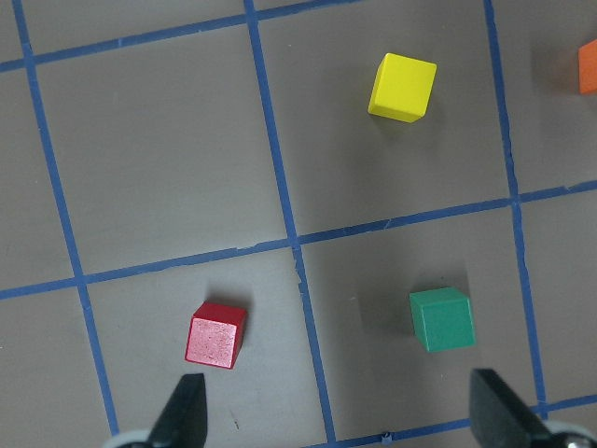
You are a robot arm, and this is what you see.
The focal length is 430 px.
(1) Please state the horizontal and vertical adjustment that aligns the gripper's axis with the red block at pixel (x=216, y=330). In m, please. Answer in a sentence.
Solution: Shift 0.097 m left and 0.075 m down.
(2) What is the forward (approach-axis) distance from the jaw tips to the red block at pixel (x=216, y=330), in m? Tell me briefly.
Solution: 0.256 m more.
